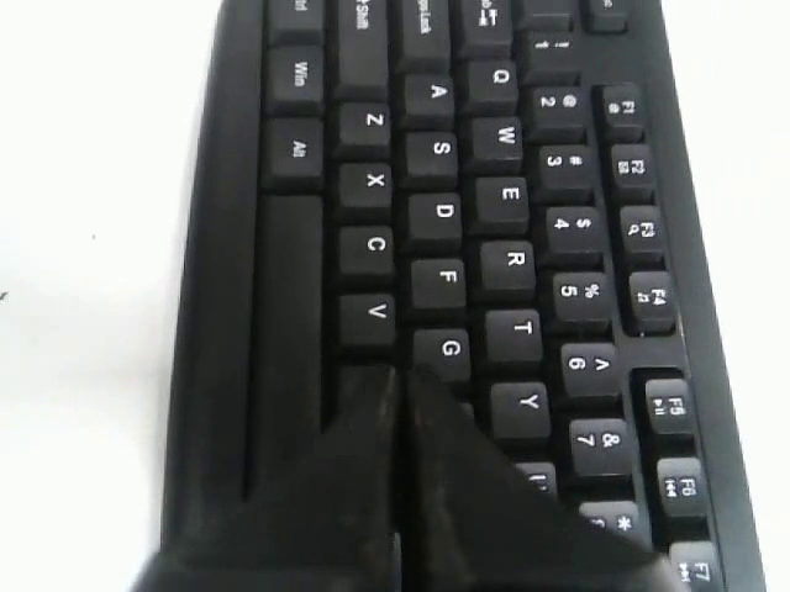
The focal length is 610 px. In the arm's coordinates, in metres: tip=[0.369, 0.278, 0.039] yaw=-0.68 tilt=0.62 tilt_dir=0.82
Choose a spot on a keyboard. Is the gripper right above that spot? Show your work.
Keyboard: at (442, 185)
Going straight down, the gripper lands at: (390, 440)
Gap right in the image: about 0.014 m
Gap up in the image: about 0.070 m
Image right, in the arm's axes = (cos(yaw), sin(yaw)) = (cos(-0.68), sin(-0.68)) = (0.778, -0.629)
Image up, in the arm's axes = (-sin(yaw), cos(yaw)) = (0.629, 0.778)
Move = gap right * image right + gap up * image up = 0.014 * (0.778, -0.629) + 0.070 * (0.629, 0.778) = (0.055, 0.046) m
Goal = tip + move = (0.369, 0.278) + (0.055, 0.046) = (0.424, 0.324) m
Length of the move = sqrt(0.055^2 + 0.046^2) = 0.072 m
Lined up (within 0.02 m)? 0.072 >= 0.02, so no
